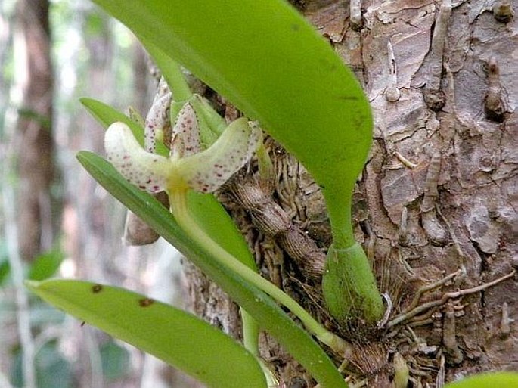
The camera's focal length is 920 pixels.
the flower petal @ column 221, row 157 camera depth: 16.3 cm
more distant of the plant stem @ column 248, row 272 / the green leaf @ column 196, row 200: the green leaf
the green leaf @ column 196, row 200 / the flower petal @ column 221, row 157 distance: 3.8 cm
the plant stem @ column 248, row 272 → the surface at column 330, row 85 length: 4.2 cm
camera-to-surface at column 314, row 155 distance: 15.9 cm
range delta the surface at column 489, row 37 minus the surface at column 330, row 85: 4.0 cm
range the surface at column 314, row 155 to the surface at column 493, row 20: 5.8 cm
